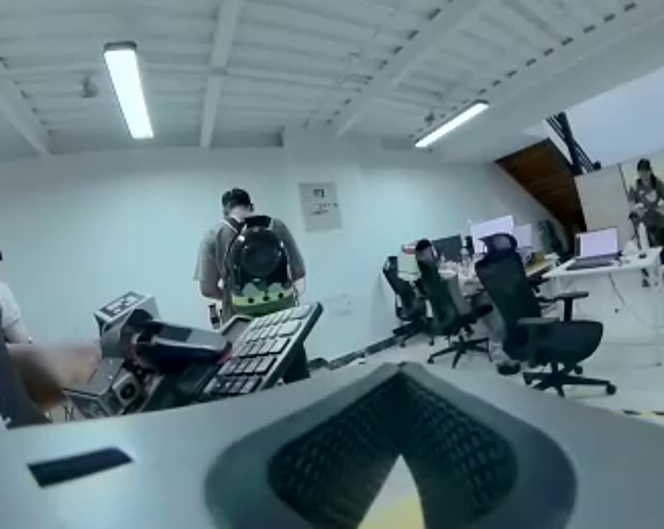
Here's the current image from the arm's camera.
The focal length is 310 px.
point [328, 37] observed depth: 2.11 m
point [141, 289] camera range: 3.04 m
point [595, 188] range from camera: 4.05 m
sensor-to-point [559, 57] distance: 2.25 m
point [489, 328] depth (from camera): 2.71 m
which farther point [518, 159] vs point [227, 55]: point [518, 159]
